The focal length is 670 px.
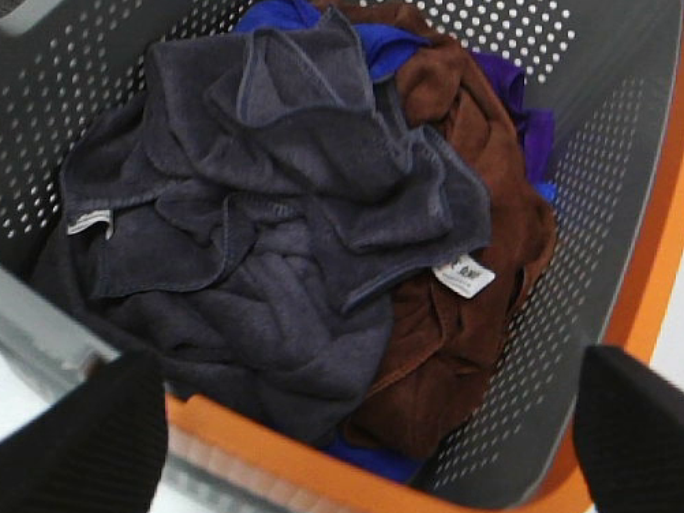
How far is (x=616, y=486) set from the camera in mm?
107

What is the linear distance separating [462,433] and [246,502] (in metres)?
0.116

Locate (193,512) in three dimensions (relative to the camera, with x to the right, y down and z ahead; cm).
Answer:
(-7.4, 12.8, 35.1)

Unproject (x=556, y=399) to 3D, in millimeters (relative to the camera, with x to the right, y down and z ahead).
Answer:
(78, 52, 246)

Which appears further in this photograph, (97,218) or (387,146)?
(97,218)

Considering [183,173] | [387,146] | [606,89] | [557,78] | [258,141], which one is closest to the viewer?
[387,146]

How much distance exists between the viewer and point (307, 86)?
0.368 metres

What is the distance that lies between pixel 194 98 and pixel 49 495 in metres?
0.302

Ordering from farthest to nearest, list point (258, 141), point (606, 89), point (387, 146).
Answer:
point (606, 89), point (258, 141), point (387, 146)

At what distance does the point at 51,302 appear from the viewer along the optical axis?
1.113 ft

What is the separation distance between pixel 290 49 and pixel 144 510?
298mm

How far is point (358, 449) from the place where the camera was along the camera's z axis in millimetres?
336

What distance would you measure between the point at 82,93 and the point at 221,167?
75 millimetres

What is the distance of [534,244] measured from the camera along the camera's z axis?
37.6 centimetres

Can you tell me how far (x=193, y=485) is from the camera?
1.005 ft

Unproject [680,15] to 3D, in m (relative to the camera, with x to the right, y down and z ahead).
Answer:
(0.184, -0.131, 0.355)

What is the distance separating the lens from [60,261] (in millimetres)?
349

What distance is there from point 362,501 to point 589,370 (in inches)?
3.35

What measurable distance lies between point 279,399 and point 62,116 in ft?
0.561

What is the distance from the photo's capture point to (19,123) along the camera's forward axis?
0.298m

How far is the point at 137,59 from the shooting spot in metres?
0.370

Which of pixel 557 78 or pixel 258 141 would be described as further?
pixel 557 78

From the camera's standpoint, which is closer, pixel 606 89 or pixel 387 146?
pixel 387 146
